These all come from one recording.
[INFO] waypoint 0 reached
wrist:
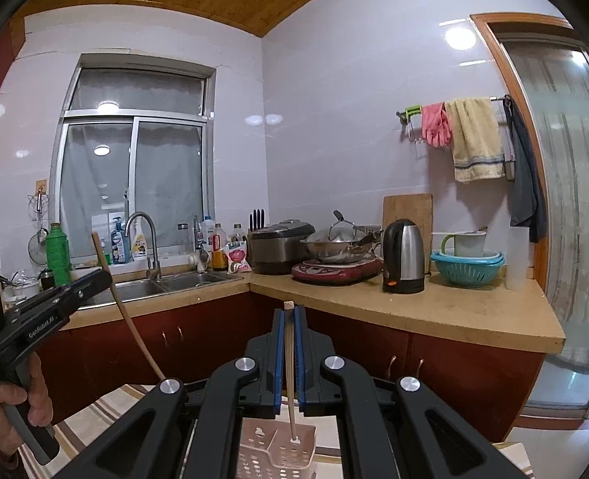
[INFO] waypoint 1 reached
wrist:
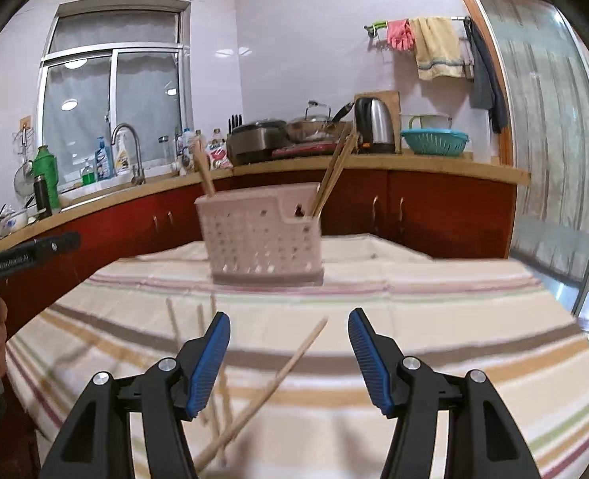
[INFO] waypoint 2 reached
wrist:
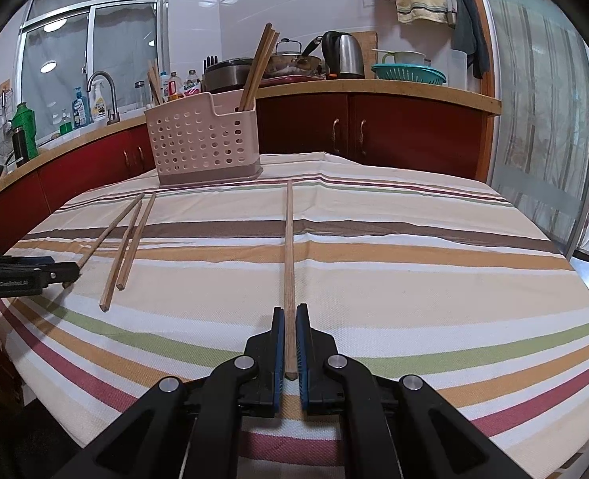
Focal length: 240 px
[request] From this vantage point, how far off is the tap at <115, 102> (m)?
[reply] 0.911 m
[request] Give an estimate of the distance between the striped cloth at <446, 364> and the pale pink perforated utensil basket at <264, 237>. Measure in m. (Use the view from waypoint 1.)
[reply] 0.284 m
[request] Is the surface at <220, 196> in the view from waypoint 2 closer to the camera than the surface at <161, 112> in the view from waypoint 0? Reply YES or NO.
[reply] YES
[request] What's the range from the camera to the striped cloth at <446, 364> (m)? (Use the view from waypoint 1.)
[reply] 0.183 m
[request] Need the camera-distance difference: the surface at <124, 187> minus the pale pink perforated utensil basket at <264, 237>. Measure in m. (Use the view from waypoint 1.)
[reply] 0.787 m
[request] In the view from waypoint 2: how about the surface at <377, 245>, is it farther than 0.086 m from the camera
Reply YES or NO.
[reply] YES
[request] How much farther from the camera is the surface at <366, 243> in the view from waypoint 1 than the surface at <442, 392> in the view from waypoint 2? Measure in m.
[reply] 0.472 m
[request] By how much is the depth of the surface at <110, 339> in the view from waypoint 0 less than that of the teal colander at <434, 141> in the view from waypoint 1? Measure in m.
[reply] 0.127 m
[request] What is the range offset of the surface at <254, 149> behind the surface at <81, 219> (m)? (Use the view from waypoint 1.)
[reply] 0.557 m
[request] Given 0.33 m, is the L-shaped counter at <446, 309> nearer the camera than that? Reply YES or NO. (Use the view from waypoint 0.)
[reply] NO
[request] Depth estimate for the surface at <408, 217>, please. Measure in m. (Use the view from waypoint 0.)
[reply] 1.037 m
